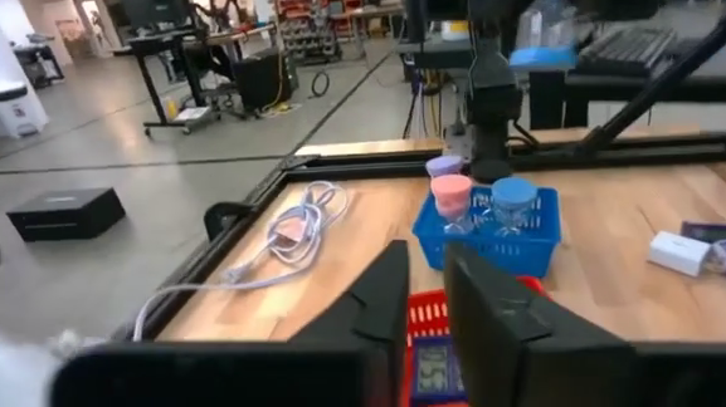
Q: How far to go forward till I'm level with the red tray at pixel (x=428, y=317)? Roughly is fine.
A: 8 inches
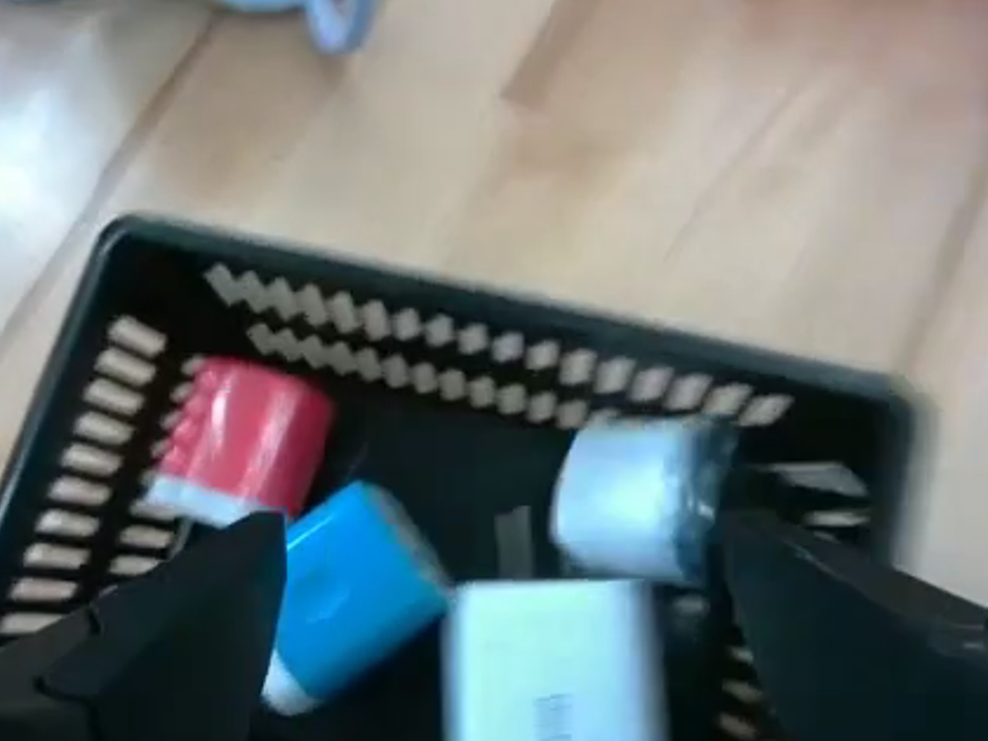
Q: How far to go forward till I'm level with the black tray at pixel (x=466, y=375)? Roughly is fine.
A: 2 inches
